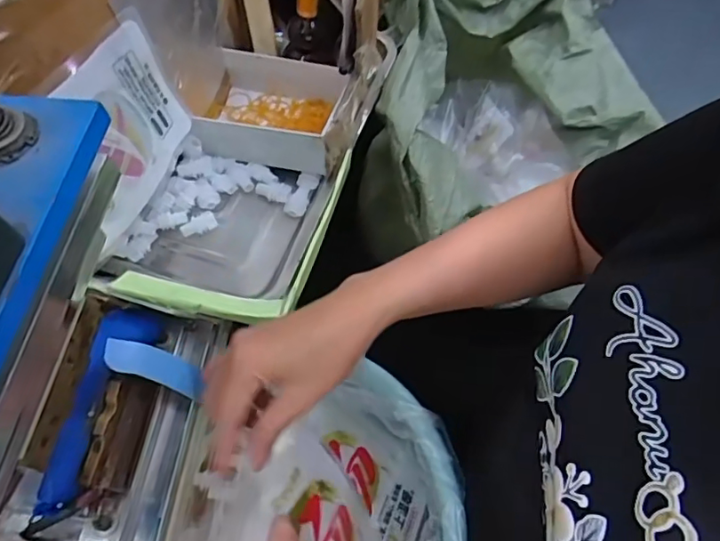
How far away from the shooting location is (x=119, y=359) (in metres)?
0.387

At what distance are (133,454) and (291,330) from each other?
0.554 ft

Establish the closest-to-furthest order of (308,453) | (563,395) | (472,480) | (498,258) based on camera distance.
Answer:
(563,395), (498,258), (308,453), (472,480)

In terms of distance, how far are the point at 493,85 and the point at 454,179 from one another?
394mm

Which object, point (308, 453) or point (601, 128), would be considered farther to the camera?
point (601, 128)

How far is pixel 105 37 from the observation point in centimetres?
39.3

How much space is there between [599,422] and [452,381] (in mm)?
260

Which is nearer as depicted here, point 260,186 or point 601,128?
point 260,186

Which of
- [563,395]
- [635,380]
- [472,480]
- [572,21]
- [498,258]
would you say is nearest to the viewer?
[635,380]

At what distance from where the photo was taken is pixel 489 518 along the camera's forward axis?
1.642 ft

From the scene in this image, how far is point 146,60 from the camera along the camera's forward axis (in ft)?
1.412

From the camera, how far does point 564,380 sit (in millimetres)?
292

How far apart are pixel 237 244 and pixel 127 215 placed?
95 mm

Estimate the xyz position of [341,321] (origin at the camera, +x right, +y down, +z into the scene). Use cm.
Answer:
(-1.2, 3.2, 34.5)

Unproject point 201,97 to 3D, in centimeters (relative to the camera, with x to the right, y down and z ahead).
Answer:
(-17.1, -18.7, 58.3)

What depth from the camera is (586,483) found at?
0.262 meters

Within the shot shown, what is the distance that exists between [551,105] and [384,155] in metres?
0.244

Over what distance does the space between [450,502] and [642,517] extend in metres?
0.260

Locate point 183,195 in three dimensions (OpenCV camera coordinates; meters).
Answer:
(-0.162, -0.069, 0.499)

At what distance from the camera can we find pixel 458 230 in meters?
0.401

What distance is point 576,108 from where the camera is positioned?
72.9cm

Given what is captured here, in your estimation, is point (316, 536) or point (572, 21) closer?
point (316, 536)

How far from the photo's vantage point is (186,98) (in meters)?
0.580
